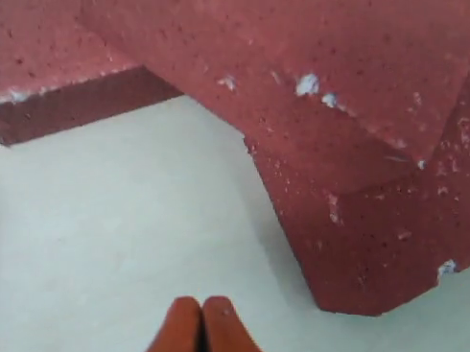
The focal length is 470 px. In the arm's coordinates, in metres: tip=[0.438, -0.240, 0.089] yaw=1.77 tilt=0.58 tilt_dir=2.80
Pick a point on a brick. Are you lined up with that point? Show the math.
Brick: at (42, 76)
Spot straight below the gripper: (128, 306)
Offset right in the image ≈ -0.041 m
Offset up in the image ≈ 0.084 m
Image right, in the arm's axes = (cos(yaw), sin(yaw)) = (cos(1.77), sin(1.77)) = (-0.198, 0.980)
Image up, in the arm's axes = (-sin(yaw), cos(yaw)) = (-0.980, -0.198)
Move = offset right × image right + offset up × image up = -0.041 × (-0.198, 0.980) + 0.084 × (-0.980, -0.198) = (-0.074, -0.057) m
Target = tip + move = (0.438, -0.240) + (-0.074, -0.057) = (0.364, -0.297) m
Distance to move = √((-0.074)² + (-0.057)²) = 0.093 m
Lined up (within 0.02 m)? 0.093 ≥ 0.02, so no
